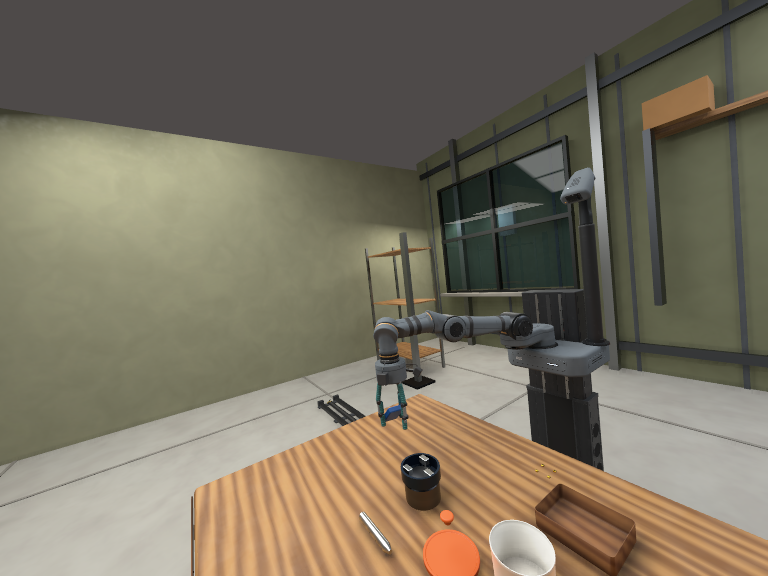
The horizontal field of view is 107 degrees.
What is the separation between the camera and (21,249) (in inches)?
117.26

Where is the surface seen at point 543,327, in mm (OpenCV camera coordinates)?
(638, 158, 1146)

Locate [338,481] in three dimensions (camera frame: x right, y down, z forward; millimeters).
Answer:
(-147, 624, 923)

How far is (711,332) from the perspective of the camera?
292.5 centimetres

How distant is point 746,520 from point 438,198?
16.620 feet

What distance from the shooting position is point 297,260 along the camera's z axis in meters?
4.58

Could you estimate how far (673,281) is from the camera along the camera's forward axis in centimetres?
311.2

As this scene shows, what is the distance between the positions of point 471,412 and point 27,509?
3691 mm

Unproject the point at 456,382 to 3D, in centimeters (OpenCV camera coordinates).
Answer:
(93.6, 122.0, 369.5)

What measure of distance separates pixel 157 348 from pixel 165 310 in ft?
1.56

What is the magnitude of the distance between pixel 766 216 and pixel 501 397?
2.89 metres

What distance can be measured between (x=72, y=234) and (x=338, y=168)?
11.730ft

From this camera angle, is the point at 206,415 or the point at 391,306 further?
the point at 391,306

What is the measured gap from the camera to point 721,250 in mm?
2809

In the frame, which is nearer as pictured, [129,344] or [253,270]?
[129,344]

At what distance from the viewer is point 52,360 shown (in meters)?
3.08

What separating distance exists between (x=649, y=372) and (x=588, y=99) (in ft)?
10.92

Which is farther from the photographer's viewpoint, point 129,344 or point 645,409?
point 129,344

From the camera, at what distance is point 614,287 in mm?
3502

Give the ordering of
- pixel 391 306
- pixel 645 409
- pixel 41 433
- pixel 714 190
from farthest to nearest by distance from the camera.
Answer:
pixel 391 306 > pixel 41 433 > pixel 714 190 > pixel 645 409

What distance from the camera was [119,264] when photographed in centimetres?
339.9

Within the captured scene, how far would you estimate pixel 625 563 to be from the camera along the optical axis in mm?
589

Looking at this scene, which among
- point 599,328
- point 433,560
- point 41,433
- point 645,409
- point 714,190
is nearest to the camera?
point 433,560
